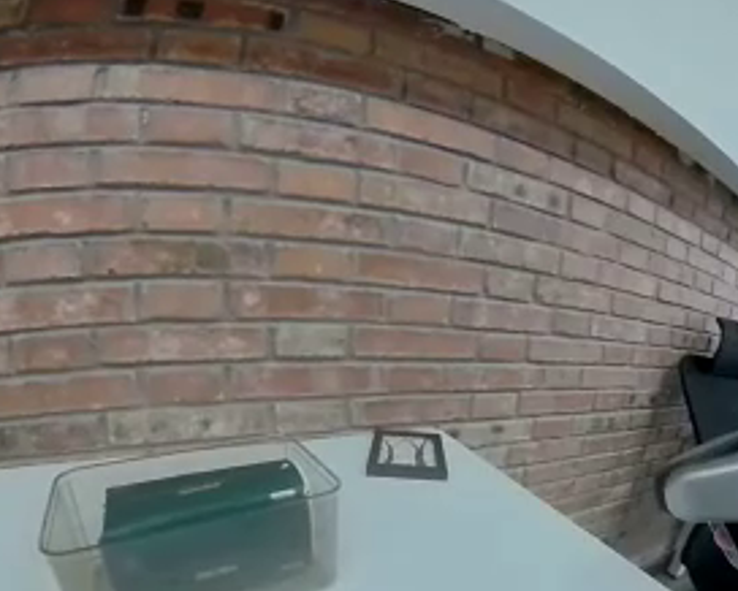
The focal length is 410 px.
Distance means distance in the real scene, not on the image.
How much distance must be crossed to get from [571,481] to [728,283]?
875mm

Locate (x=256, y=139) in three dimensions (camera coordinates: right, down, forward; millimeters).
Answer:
(-157, -220, 596)

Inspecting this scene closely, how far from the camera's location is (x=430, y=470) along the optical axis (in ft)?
1.668

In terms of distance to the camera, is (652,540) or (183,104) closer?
(183,104)

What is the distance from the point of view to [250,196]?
596mm

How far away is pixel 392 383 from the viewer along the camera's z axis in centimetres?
67.8

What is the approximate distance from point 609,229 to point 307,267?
651mm

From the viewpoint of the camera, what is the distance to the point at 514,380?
77.0cm

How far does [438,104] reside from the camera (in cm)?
68.5

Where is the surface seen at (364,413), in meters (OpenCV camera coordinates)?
(-0.010, 0.192, 0.662)

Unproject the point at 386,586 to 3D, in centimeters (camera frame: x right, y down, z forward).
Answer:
(0.7, 24.2, 28.6)

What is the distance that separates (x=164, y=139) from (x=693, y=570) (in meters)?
1.420

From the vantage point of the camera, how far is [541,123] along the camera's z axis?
75.7 cm

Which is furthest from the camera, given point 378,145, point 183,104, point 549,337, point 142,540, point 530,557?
point 549,337

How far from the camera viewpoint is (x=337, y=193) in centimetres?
63.7

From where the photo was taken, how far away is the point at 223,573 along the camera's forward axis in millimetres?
244

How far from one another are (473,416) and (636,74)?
2.341ft

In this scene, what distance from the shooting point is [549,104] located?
0.761m

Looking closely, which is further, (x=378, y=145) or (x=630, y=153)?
(x=630, y=153)

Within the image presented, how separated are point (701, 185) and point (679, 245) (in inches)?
8.01

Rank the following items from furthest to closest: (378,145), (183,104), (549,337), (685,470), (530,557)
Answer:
(549,337)
(378,145)
(183,104)
(530,557)
(685,470)

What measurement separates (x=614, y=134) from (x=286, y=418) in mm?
883

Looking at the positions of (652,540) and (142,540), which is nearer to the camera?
(142,540)
